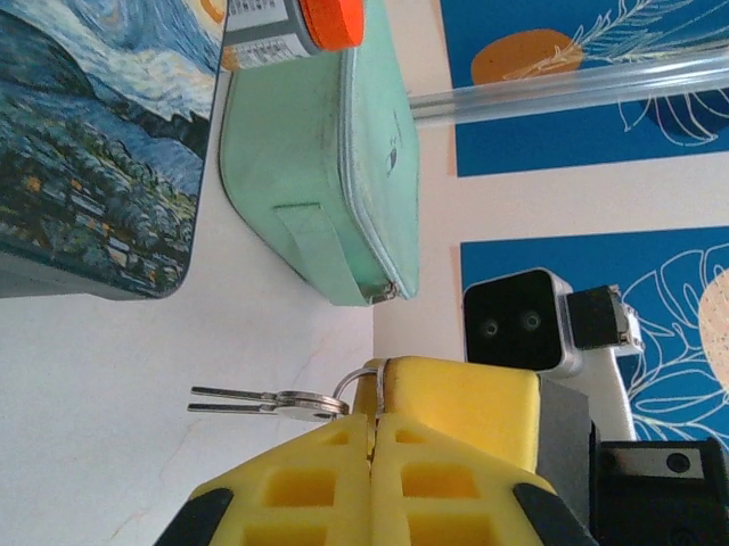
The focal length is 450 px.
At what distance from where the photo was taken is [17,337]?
0.522 ft

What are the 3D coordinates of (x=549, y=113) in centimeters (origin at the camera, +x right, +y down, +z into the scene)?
(29.5, -25.5, 71.3)

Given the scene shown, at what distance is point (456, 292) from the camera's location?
694mm

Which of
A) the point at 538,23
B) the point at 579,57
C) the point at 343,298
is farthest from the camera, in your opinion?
the point at 579,57

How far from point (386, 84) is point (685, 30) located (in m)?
0.501

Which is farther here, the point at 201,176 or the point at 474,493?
the point at 201,176

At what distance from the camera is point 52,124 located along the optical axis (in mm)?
95

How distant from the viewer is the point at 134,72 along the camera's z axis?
0.392 ft

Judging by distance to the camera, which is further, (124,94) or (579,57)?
(579,57)

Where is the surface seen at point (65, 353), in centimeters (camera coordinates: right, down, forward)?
(-12.0, 3.2, 17.7)

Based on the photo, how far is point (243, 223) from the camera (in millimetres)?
316

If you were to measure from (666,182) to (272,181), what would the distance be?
0.626m

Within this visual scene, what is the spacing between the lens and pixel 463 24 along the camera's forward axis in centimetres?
58.9

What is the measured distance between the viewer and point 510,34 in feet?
1.989

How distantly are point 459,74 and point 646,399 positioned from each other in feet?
1.776

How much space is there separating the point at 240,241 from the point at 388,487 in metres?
0.269

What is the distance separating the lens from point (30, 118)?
0.091m
